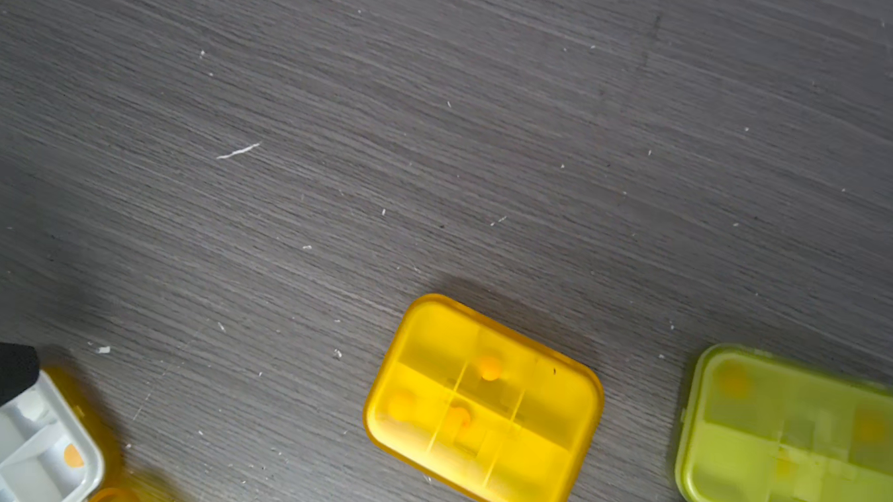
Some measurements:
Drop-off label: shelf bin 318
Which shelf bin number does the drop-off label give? The drop-off label gives shelf bin 318.
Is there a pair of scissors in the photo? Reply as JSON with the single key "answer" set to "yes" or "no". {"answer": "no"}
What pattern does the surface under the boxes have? It has a grey wood-grain pattern of fine streaks.
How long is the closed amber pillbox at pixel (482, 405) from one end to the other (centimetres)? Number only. 9.7
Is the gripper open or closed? It can't be told from this photo, since too little of the gripper is in view.
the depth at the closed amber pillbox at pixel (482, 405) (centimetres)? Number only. 19.6
